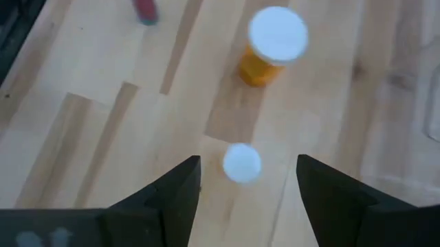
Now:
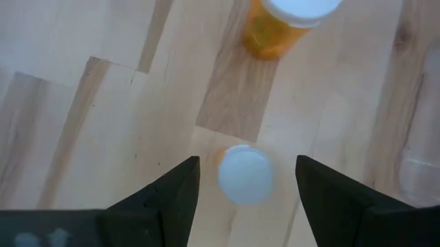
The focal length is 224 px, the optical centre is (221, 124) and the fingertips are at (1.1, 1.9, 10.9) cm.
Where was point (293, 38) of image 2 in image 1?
[273, 72]
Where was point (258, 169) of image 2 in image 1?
[253, 165]
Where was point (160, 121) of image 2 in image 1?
[176, 131]
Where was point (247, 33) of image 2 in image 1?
[241, 67]
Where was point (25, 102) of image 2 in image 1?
[72, 116]
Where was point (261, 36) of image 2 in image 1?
[251, 70]
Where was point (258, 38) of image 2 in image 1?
[249, 71]
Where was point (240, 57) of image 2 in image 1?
[237, 84]
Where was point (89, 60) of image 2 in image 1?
[122, 84]
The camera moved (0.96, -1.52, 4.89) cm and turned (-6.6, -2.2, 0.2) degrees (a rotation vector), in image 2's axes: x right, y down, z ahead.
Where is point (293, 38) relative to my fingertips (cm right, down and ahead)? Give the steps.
Same point in image 1: (273, 72)
Lens distortion: small
With the camera's turn undone = (273, 72) rotated by (6.6, 2.2, -0.2) degrees = (284, 43)
Parallax in x = 284 - 293 = -9 px, too small to triangulate
Estimated depth ~ 12.9 cm
Right of the camera = (x - centre x) * depth / focal length = (293 - 221) * 12.9 / 224 = 4.1 cm
Down from the camera = (y - centre y) * depth / focal length = (38 - 124) * 12.9 / 224 = -5.0 cm
From the fingertips = (right, down, depth) - fingertips = (4.1, -5.0, 12.9) - (1.1, 1.9, 10.9) = (3.0, -6.9, 2.0) cm
Is that point where the fingertips would close? no
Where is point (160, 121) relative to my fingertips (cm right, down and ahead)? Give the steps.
Same point in image 1: (176, 131)
Lens distortion: small
With the camera's turn undone = (176, 131) rotated by (6.6, 2.2, -0.2) degrees = (185, 105)
Parallax in x = 185 - 160 = 25 px
Pixels from centre = 185 - 221 = -36 px
Depth = (focal length * move right - pixels from centre * move ahead) / parallax = (224 * 0.96 - (-36) * 4.89) / 25 = (215.04 - (-176.04)) / 25 = 391.08 / 25 = 15.6 cm
Right of the camera = (x - centre x) * depth / focal length = (160 - 221) * 15.6 / 224 = -4.2 cm
Down from the camera = (y - centre y) * depth / focal length = (121 - 124) * 15.6 / 224 = -0.2 cm
From the fingertips = (right, down, depth) - fingertips = (-4.2, -0.2, 15.6) - (1.1, 1.9, 10.9) = (-5.3, -2.1, 4.7) cm
Is that point where the fingertips would close? no
